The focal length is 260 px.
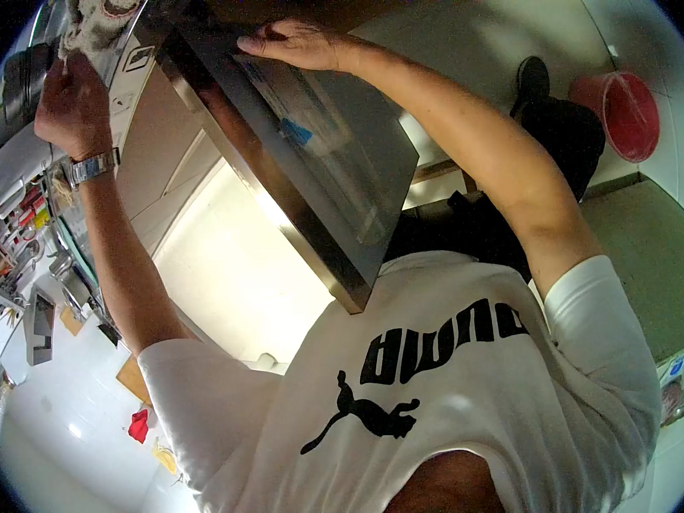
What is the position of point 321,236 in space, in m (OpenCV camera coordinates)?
(-0.022, -0.022, 0.281)

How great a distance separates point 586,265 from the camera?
0.130 meters

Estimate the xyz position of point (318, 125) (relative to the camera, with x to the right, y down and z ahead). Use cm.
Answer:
(-3.1, -16.7, 30.5)

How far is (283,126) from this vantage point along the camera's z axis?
27.4cm

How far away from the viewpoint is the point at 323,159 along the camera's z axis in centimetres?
30.2

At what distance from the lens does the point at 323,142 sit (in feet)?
0.997

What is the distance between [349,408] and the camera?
20.9 centimetres

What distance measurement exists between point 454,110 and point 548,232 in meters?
0.133

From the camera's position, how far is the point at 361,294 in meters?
0.307

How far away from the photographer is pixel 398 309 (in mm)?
306

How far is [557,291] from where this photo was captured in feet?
0.488

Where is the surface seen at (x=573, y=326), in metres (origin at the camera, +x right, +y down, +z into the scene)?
(0.168, 0.049, 0.130)

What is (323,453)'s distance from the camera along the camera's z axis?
17.9cm

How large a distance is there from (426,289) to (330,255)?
133 millimetres

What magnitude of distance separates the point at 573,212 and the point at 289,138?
0.977ft
